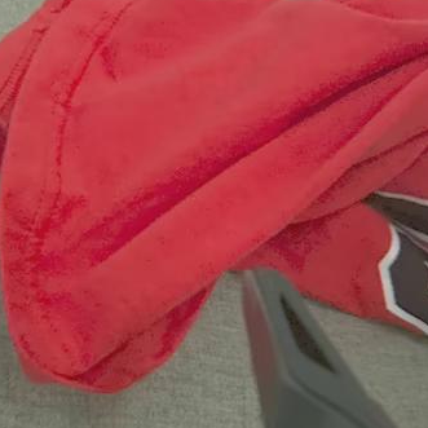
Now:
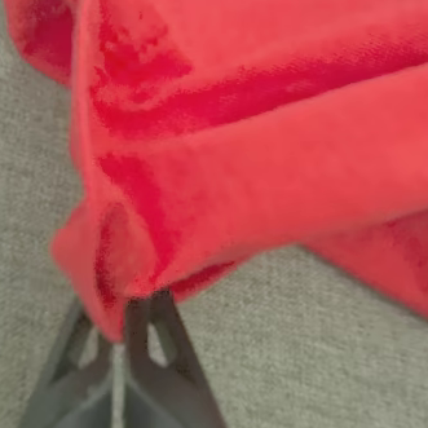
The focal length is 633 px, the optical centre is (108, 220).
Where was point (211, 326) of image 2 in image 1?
hidden
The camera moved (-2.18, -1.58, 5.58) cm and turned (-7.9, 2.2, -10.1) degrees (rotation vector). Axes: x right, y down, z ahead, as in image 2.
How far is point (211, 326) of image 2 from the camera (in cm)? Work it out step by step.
In image 1: hidden, so can't triangulate
Depth by eye ≈ 12.5 cm
